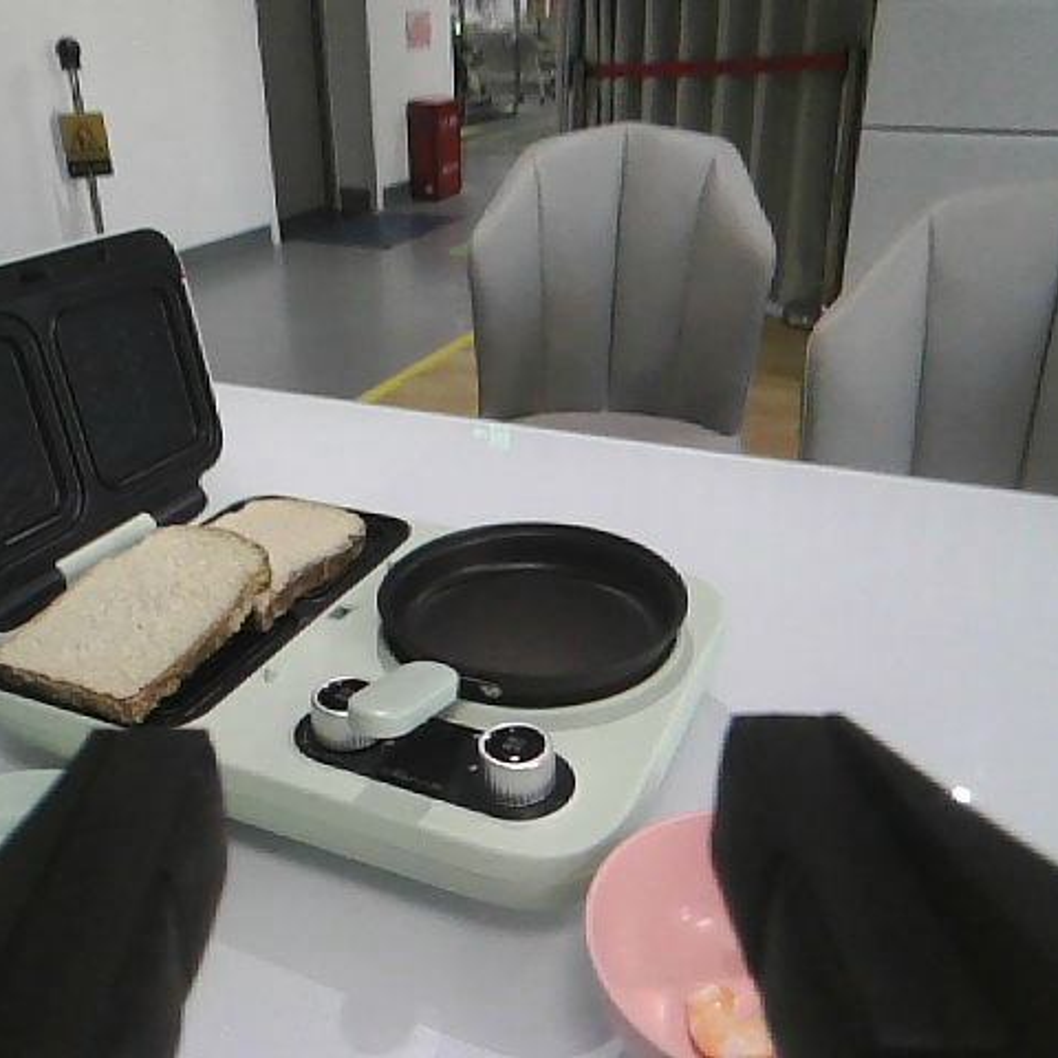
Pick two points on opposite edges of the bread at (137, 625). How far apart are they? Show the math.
Actual size ~ 13.6 cm
Opposite edges: (48, 699), (244, 538)
Size in pixels = sqrt((244 - 48)**2 + (699 - 538)**2) = 254 px
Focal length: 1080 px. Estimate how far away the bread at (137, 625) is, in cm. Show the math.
Distance from the camera = focal length * actual size / size in pixels = 1080 * 13.6 / 254 = 57.8 cm
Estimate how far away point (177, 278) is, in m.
0.718
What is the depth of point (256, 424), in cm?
105.4
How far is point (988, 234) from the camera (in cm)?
124.2
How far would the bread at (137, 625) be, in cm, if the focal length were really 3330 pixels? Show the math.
Distance from the camera = focal length * actual size / size in pixels = 3330 * 13.6 / 254 = 178.3 cm
